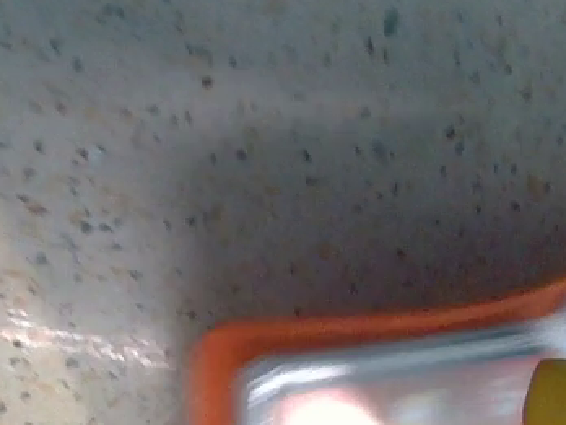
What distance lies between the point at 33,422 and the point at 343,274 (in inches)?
3.12

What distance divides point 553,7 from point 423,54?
32 millimetres

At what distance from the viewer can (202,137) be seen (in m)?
0.132

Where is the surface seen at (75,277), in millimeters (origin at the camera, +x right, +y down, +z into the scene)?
(-45, 14, 135)

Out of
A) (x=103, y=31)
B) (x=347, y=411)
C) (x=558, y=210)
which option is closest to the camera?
(x=103, y=31)

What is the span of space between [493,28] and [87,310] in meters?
0.109

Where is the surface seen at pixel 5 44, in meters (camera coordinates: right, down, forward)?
(-0.054, -0.032, 0.115)

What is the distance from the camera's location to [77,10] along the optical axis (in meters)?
0.117

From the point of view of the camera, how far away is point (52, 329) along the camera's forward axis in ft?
0.449

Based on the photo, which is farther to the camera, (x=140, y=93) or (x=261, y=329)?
(x=261, y=329)

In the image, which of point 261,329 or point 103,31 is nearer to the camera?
point 103,31

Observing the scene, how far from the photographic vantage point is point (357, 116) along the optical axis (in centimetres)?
14.1

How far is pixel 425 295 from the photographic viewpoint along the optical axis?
161 millimetres

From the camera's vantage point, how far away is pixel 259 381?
0.415 ft

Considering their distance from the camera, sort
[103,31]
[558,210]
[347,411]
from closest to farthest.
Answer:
[103,31] → [347,411] → [558,210]

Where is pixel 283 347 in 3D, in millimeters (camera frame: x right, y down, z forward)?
(0, 26, 129)

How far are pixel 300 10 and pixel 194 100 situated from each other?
0.029 metres

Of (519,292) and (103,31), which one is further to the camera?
(519,292)

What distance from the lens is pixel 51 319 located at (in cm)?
13.6

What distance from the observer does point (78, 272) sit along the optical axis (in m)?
0.134

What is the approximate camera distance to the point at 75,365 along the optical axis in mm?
141

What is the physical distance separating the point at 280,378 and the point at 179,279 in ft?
0.103
